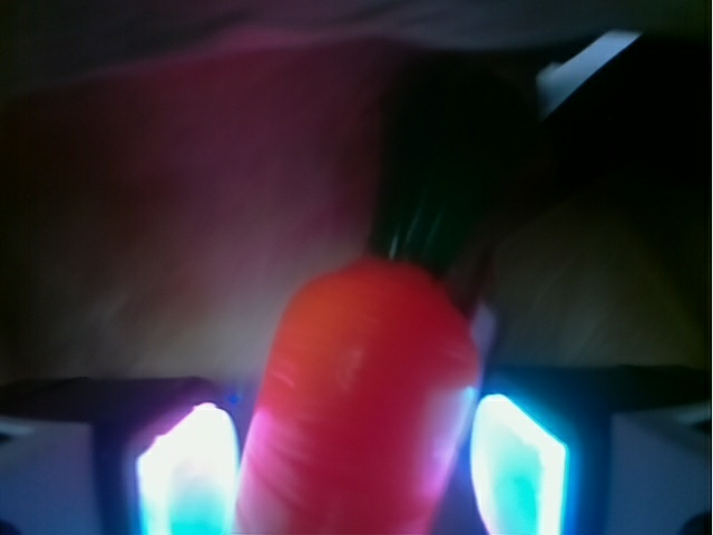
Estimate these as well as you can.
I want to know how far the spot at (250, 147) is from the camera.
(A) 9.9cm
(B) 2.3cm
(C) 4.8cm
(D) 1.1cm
A
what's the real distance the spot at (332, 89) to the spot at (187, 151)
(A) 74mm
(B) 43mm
B
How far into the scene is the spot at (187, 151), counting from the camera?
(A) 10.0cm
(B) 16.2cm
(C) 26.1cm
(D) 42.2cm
A
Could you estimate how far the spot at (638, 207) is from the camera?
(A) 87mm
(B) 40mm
A
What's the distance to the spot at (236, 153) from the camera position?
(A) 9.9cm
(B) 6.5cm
A
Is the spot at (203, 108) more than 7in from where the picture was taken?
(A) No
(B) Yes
A
